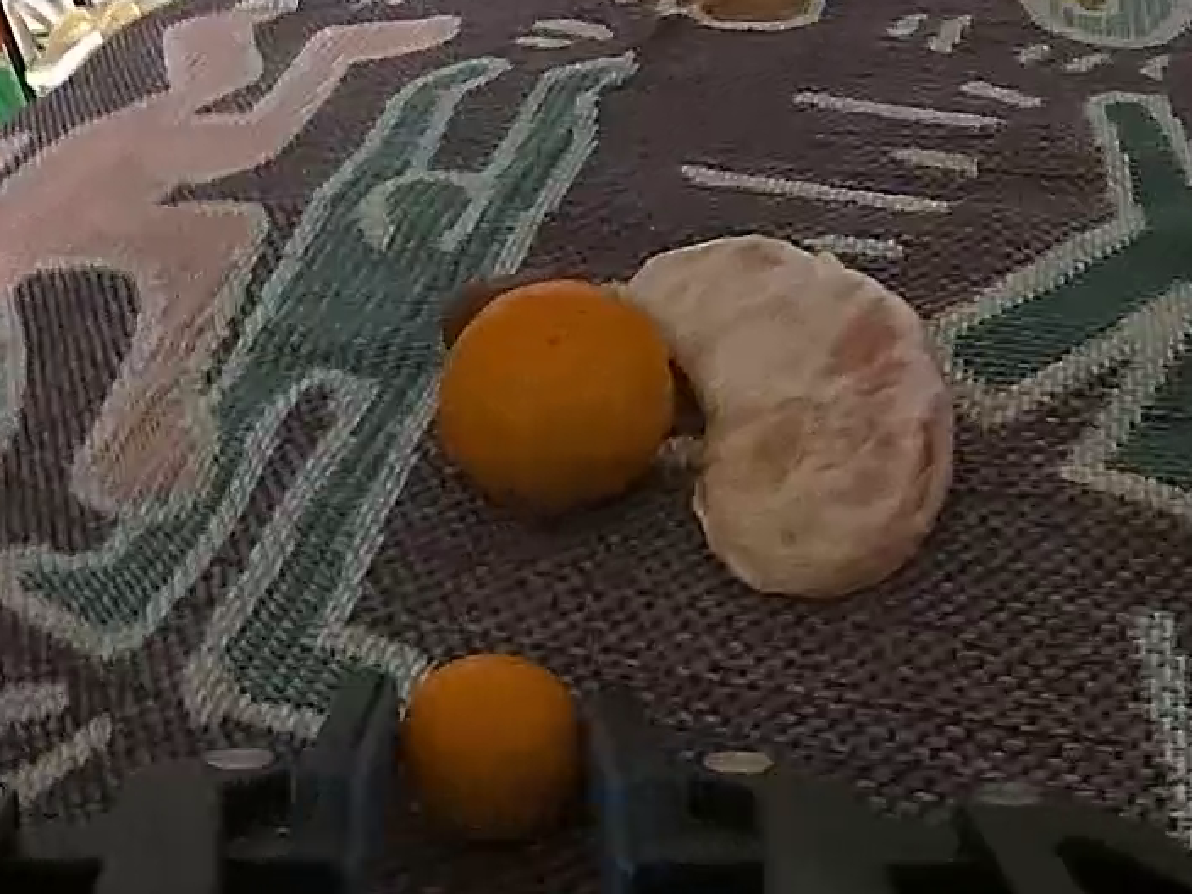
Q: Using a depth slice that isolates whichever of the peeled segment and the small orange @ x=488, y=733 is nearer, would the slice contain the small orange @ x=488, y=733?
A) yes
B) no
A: A
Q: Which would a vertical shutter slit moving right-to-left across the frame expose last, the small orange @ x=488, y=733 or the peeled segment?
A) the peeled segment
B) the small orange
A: B
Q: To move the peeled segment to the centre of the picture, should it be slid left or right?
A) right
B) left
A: B
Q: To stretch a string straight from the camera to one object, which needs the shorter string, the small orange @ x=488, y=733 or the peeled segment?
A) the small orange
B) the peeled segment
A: A
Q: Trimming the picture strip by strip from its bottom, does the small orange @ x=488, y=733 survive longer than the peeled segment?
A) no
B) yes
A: A
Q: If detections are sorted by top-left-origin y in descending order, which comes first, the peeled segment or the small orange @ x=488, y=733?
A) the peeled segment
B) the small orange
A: B
